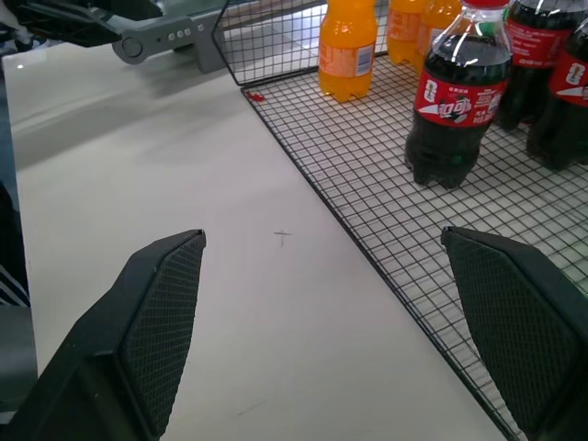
Report the depth value at the spot at pixel (270, 177).
1) 33.9 cm 2) 67.3 cm 3) 133.6 cm 4) 264.9 cm
1

What's the depth of the spot at pixel (389, 227) in this frame?
1) 28.8 cm 2) 15.5 cm 3) 8.3 cm 4) 4.4 cm
1

How far is the spot at pixel (356, 88) from me, looking through this camera?
1) 26.5 cm 2) 41.4 cm
2

camera to the spot at pixel (186, 83) distance pls
1) 15.1 cm 2) 47.8 cm 3) 26.9 cm 4) 84.9 cm
2

distance from camera to the spot at pixel (112, 77)?
1) 92.5 cm 2) 27.1 cm 3) 14.7 cm 4) 50.1 cm
4

I want to know how far the spot at pixel (424, 17) is from the camera.
1) 65.6 cm 2) 40.3 cm
2

